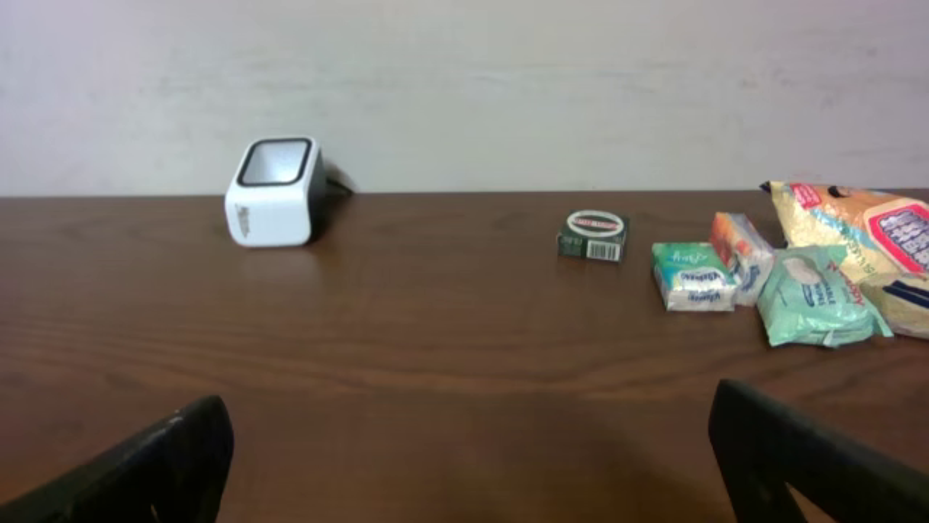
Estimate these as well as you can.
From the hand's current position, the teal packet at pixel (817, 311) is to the right.
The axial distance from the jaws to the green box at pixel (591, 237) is 35.2cm.
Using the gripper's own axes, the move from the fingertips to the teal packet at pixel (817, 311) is 25.9cm right, 10.5cm down and 22.4cm forward.
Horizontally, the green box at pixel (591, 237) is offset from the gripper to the right.
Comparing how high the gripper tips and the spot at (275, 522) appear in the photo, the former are higher.
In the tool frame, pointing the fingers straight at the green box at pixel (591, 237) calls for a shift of 12.4cm right and 9.8cm down.
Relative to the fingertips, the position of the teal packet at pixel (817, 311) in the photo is higher.
